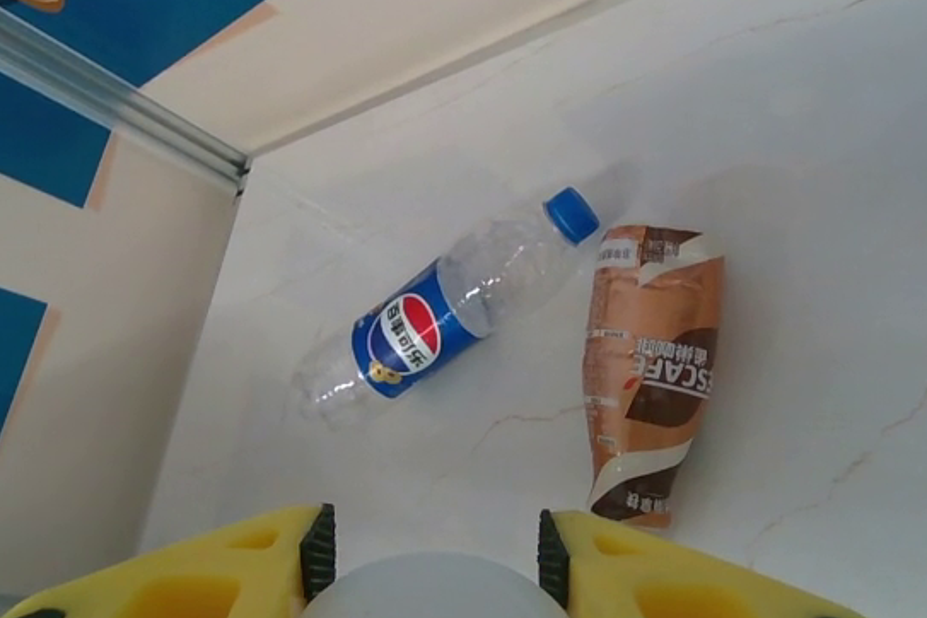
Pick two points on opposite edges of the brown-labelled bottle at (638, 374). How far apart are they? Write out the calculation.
Physical size: about 5.6 cm
Edge pixels: (583, 368), (712, 384)
Size in pixels = sqrt((712 - 583)^2 + (384 - 368)^2) = 130 px
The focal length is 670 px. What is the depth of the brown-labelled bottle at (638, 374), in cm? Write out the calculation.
Depth = focal length * physical size / size in pixels = 670 * 5.6 / 130 = 28.9 cm
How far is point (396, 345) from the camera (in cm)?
41.2
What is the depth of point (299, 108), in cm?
70.4
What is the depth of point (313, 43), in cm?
60.4
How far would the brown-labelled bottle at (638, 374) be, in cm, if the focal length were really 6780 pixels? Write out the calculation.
Depth = focal length * physical size / size in pixels = 6780 * 5.6 / 130 = 292.1 cm
